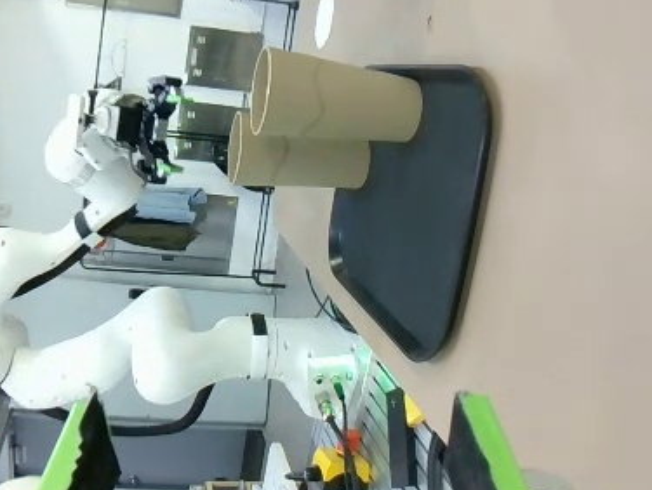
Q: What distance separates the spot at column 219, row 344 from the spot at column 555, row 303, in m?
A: Approx. 0.710 meters.
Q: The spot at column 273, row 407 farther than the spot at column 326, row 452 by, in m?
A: Approx. 3.570 meters.
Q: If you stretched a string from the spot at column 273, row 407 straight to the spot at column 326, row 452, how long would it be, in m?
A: Approx. 3.693 meters.
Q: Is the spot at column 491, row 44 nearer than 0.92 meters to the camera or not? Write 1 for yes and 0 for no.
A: 1
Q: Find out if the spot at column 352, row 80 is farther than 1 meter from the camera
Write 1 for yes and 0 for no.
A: 0
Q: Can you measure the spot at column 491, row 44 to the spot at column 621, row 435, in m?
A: Approx. 0.319 meters.
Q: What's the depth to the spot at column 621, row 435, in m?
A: Approx. 0.324 meters.
